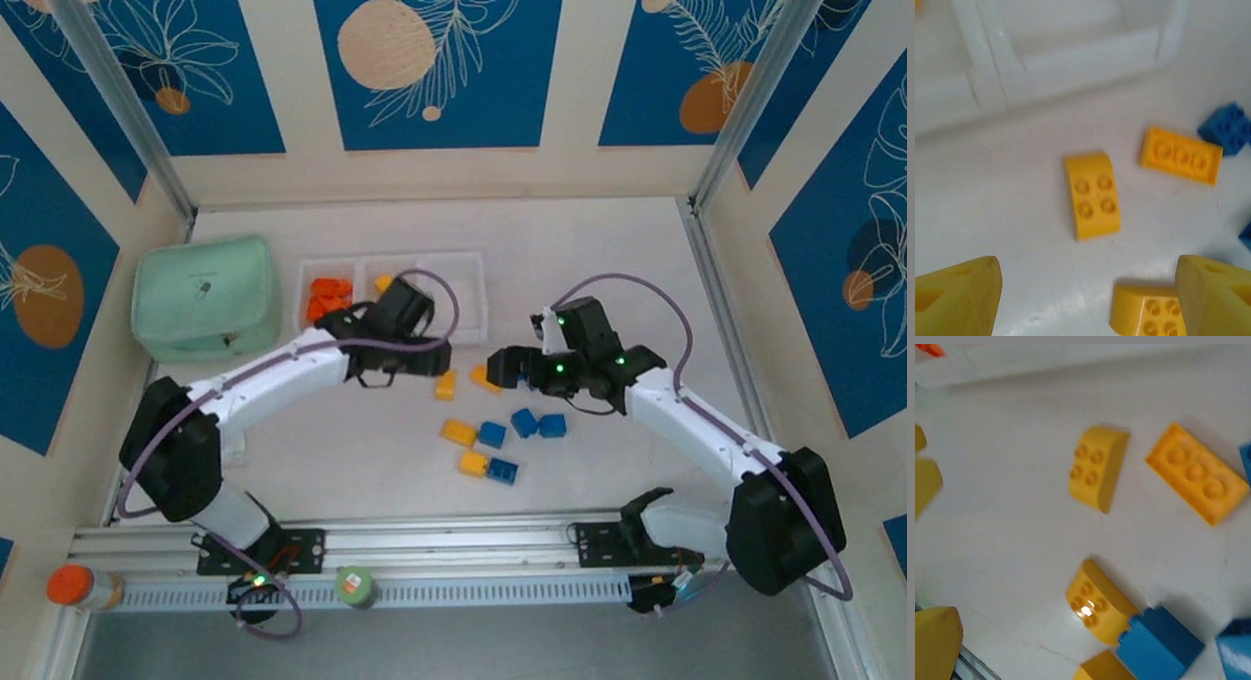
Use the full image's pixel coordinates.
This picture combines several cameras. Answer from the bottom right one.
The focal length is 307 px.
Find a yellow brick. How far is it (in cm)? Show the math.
Position in the image: (1098, 603)
Edge pixels: (1082, 619), (1117, 587)
Size in pixels = √((1117 - 1082)² + (619 - 587)²) = 47 px
True size ≈ 3.5 cm
Distance = focal length × true size / size in pixels = 307 × 3.5 / 47 = 22.9 cm
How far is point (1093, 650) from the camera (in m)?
0.250
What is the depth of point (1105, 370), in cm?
23.8
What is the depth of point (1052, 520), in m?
0.277
